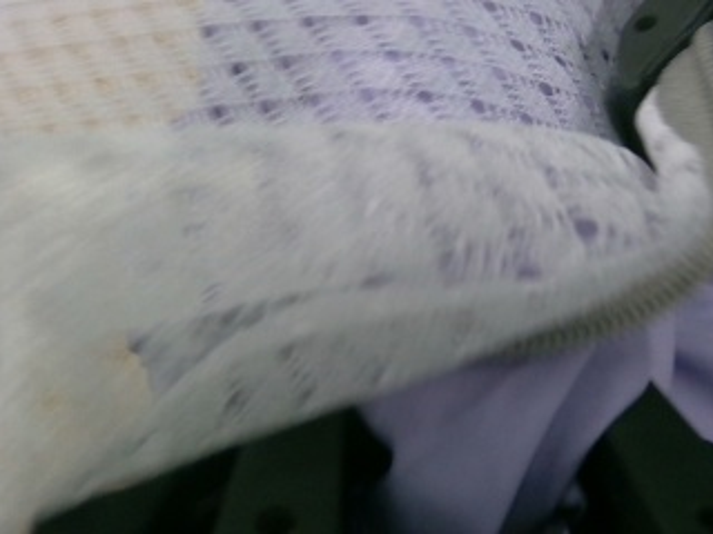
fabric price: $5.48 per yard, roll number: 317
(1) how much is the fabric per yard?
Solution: $5.48 per yard
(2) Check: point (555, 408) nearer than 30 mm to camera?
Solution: no
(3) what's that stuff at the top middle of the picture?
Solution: it's a pale purple, lacy-looking fabric with rows of little holes.
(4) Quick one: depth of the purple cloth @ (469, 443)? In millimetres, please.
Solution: The purple cloth @ (469, 443) sits 64 mm from the camera.
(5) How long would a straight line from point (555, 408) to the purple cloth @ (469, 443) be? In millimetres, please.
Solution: The vector from point (555, 408) to the purple cloth @ (469, 443) has a length of 12 mm.
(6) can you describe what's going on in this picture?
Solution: it's a blurry close-up of some light fabric, with a white folded band running across the middle and a lacy, holey knit above it. smooth purple cloth hangs underneath, and there are dark parts along the bottom and in the top right corner.
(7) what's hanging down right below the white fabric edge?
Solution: a smooth light purple piece of cloth is hanging below the white fabric edge.
